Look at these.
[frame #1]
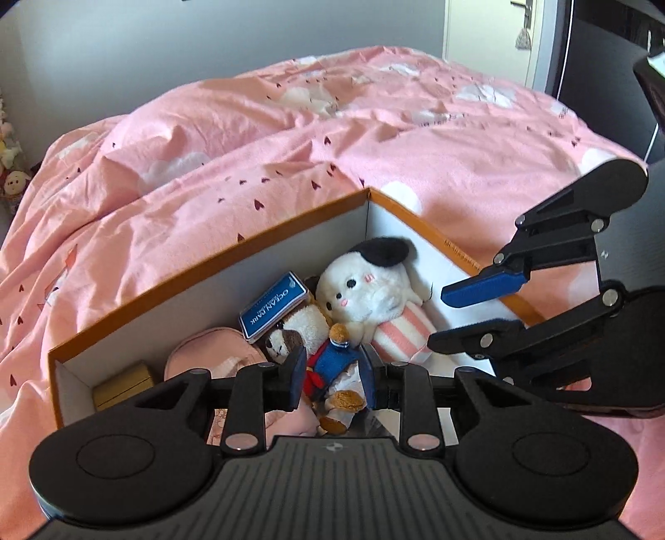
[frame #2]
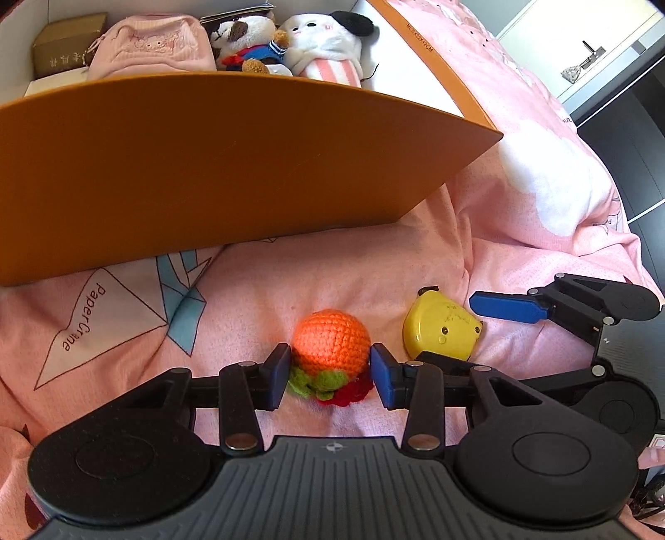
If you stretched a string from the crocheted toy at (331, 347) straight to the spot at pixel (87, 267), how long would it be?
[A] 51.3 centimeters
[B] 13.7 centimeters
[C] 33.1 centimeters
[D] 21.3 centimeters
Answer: B
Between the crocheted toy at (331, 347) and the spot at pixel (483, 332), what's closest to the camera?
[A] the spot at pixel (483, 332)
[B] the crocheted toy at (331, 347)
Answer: B
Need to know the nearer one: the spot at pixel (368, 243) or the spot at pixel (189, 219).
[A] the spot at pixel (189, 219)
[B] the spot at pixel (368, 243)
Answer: A
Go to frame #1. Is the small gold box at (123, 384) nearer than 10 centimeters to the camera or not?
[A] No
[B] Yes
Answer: A
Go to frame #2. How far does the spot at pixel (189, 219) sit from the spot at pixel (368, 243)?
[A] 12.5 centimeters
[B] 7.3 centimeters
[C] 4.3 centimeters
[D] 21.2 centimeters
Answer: A
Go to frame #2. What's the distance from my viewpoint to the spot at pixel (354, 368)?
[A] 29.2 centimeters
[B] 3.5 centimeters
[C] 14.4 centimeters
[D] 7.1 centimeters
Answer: C
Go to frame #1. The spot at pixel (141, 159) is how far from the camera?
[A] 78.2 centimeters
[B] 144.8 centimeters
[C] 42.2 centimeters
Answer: C
